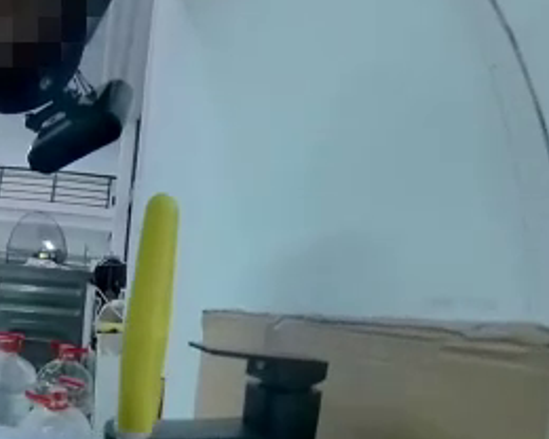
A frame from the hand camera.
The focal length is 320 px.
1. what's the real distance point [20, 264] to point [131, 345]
140.5 centimeters
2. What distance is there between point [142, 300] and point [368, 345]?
23.0 centimeters
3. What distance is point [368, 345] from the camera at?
27.4 centimeters
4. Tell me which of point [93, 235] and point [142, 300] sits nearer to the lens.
point [142, 300]
